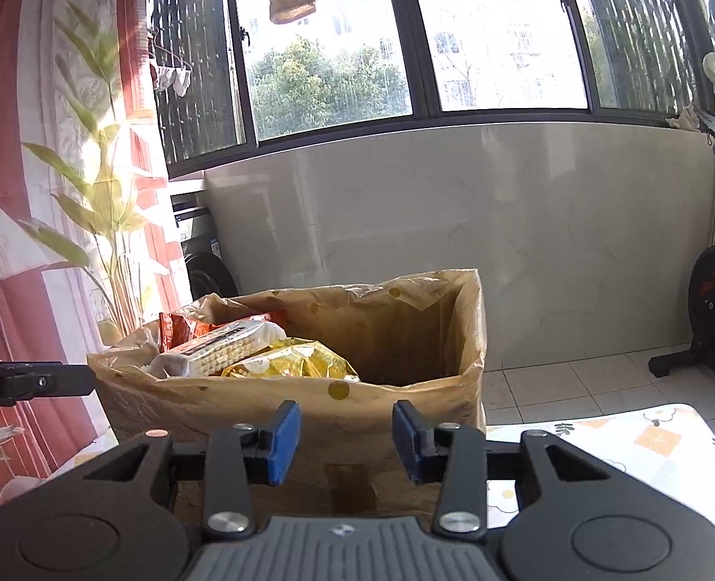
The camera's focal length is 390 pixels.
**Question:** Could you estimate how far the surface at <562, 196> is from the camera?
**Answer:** 1.33 m

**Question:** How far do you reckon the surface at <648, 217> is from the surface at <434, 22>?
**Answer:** 1.17 m

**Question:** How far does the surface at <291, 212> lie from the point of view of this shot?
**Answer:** 1.48 m

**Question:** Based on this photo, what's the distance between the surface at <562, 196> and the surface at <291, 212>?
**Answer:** 1.04 m

